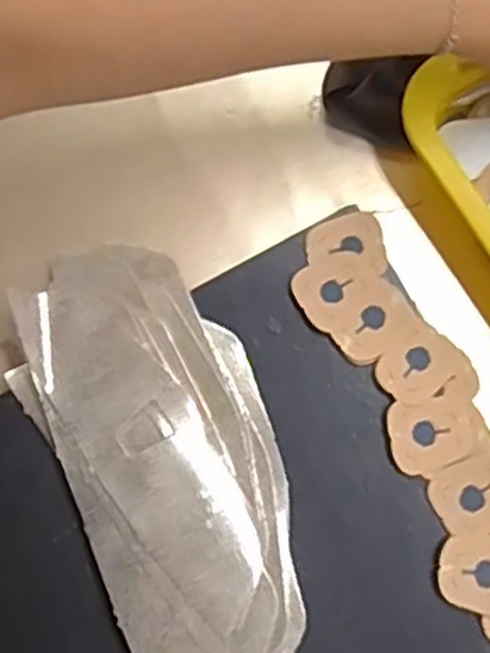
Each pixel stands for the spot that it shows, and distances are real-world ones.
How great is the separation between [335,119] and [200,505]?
21.0 cm

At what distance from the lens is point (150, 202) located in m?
0.440

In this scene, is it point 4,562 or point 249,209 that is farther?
point 249,209

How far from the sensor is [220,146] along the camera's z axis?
442 millimetres

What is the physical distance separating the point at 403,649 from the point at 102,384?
0.178 m

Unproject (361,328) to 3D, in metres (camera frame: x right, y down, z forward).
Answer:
(0.056, 0.000, 0.399)

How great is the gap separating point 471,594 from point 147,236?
0.234m

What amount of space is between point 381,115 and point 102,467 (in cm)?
22.4

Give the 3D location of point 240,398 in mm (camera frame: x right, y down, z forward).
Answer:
(-2, 32, 393)

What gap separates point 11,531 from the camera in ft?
1.300

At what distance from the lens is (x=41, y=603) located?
0.393 meters

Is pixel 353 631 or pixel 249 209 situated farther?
pixel 249 209

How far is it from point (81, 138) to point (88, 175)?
0.067 ft

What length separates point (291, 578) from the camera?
0.388 meters

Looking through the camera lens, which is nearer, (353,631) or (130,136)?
(353,631)

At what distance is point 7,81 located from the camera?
0.963 feet

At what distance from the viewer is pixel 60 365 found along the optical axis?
383 millimetres

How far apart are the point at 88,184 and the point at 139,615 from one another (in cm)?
21.1

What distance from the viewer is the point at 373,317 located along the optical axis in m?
0.399

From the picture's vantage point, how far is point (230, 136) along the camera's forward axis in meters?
0.441

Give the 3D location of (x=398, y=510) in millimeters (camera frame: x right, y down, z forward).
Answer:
(71, 83, 391)
